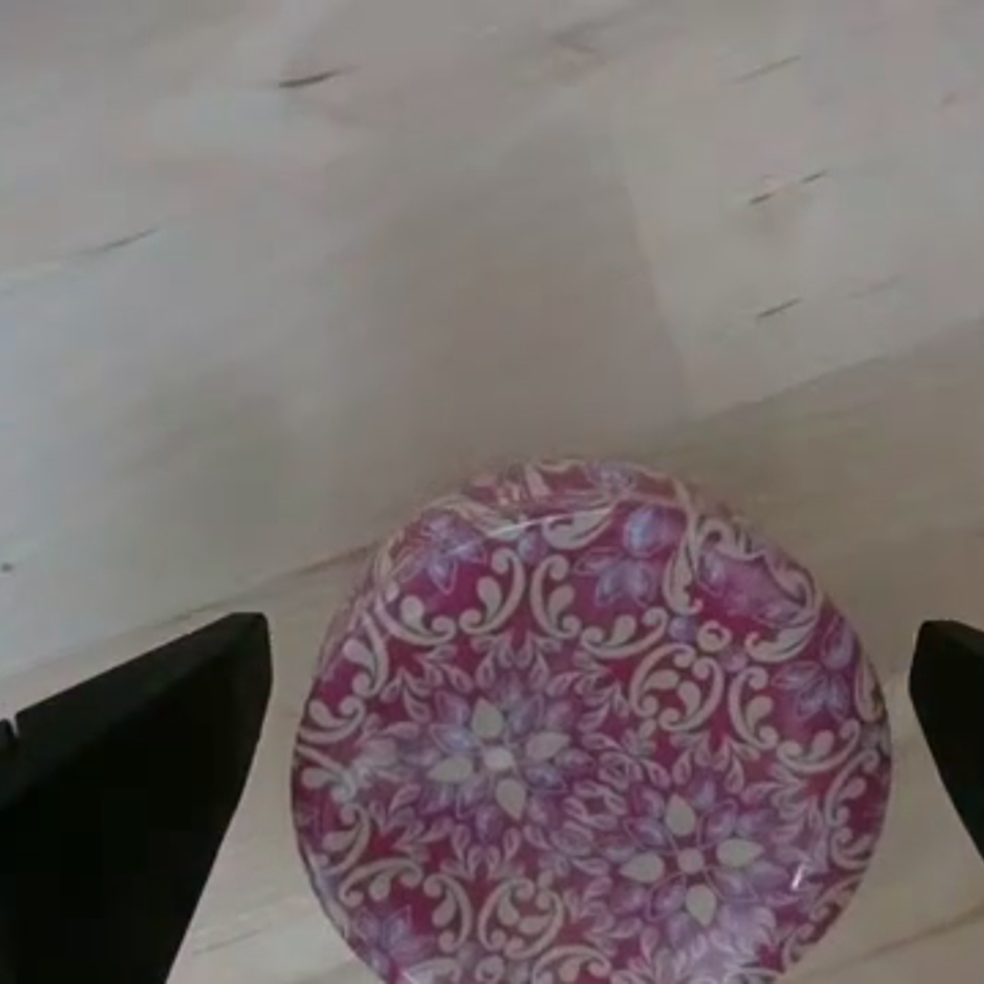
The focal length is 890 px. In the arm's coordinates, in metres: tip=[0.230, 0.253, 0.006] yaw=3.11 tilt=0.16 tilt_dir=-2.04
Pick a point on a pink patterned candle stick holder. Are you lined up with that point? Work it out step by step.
Pink patterned candle stick holder: pixel (597, 725)
Spot straight below the gripper: (587, 654)
Error right in the image ~ -0.003 m
Error up in the image ~ 0.003 m
Image right, in the arm's axes = (cos(yaw), sin(yaw)) = (cos(3.11), sin(3.11)) = (-1.000, 0.032)
Image up, in the arm's axes = (-sin(yaw), cos(yaw)) = (-0.032, -1.000)
Move = error right * image right + error up * image up = -0.003 * (-1.000, 0.032) + 0.003 * (-0.032, -1.000) = (0.003, -0.003) m
Target = tip + move = (0.230, 0.253) + (0.003, -0.003) = (0.233, 0.250) m
Length of the move = sqrt(0.003**2 + (-0.003)**2) = 0.004 m
Lined up (within 0.02 m)? 0.004 < 0.02, so yes
